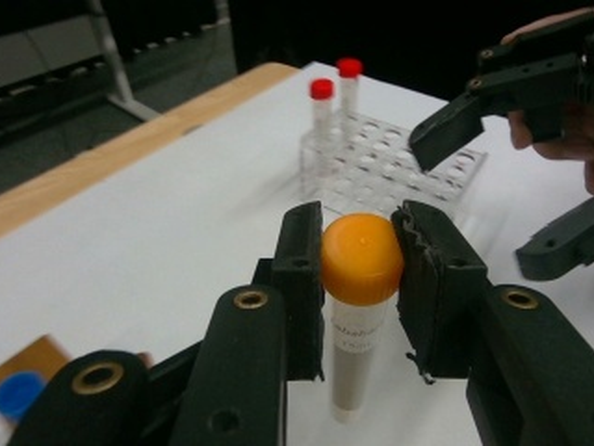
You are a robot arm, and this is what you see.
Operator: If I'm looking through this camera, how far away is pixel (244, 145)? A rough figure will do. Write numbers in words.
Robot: Fifty centimetres.
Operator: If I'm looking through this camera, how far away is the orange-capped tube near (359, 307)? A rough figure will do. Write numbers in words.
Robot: Nine centimetres.
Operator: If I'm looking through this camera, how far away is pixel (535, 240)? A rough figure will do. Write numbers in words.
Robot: Fourteen centimetres.
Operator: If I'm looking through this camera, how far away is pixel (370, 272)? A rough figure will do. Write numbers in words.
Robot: Eight centimetres.
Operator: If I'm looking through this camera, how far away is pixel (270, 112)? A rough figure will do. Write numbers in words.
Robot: Fifty-six centimetres.
